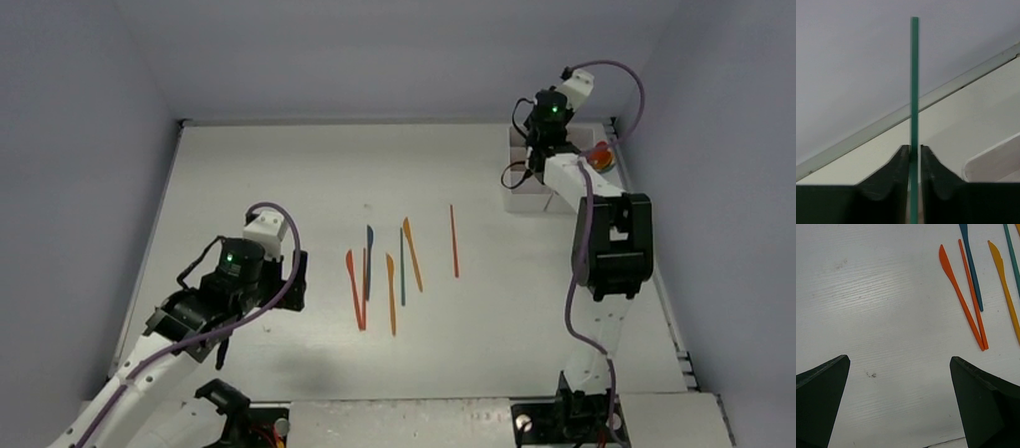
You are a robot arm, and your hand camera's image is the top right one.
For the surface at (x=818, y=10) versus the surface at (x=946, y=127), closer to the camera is the surface at (x=818, y=10).
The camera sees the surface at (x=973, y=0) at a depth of 27.4 centimeters.
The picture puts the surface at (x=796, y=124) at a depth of 30.7 centimeters.
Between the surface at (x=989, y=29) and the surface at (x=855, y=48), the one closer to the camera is the surface at (x=855, y=48).
